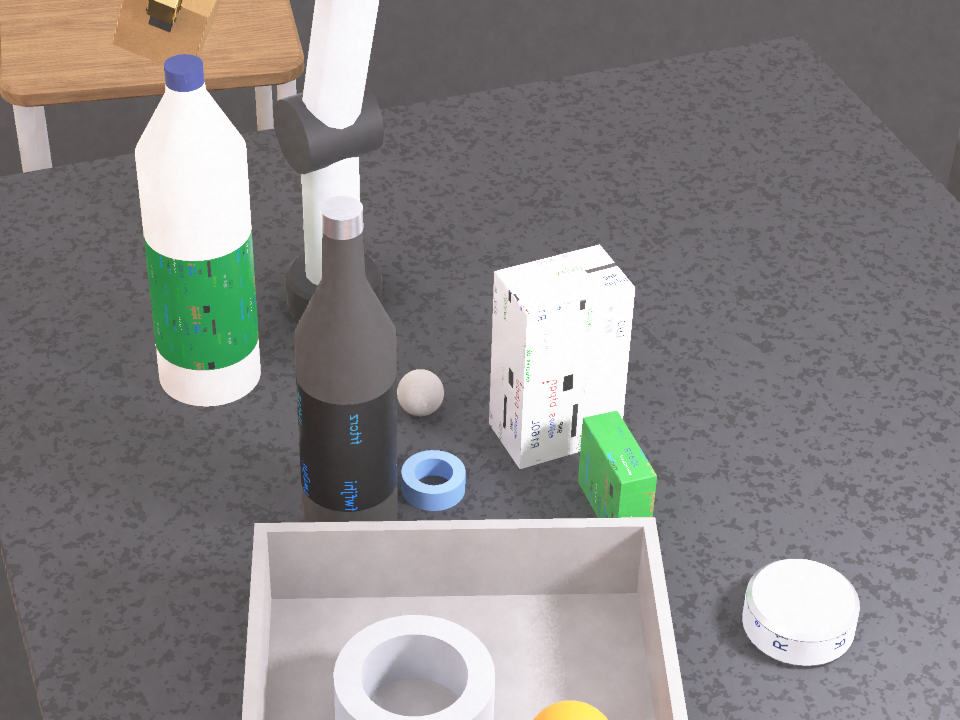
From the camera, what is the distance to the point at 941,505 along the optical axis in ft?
5.187

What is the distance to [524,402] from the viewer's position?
1.556m

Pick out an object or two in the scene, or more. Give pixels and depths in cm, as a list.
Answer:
- bottle [346, 383]: 141.9 cm

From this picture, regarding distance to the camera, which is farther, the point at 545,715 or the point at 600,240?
the point at 600,240

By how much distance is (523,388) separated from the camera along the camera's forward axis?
5.074ft

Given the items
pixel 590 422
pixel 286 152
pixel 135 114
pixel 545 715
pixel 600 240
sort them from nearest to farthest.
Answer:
pixel 545 715 → pixel 590 422 → pixel 286 152 → pixel 600 240 → pixel 135 114

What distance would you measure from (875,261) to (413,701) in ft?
2.280

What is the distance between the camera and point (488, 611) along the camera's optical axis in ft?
4.840

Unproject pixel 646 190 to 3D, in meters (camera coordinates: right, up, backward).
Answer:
(0.165, 0.168, -1.920)

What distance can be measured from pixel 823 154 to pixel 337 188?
572 millimetres

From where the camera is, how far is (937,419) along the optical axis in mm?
1664

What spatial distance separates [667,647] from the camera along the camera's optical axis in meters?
1.355

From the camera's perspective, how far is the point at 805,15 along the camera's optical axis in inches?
152.98

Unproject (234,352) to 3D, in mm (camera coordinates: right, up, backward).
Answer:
(-207, 6, -1630)

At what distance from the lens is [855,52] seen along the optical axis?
3778mm

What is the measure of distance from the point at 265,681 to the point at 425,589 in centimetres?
15.1

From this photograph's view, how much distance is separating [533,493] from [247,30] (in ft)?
4.887

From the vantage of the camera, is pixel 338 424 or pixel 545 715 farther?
pixel 338 424
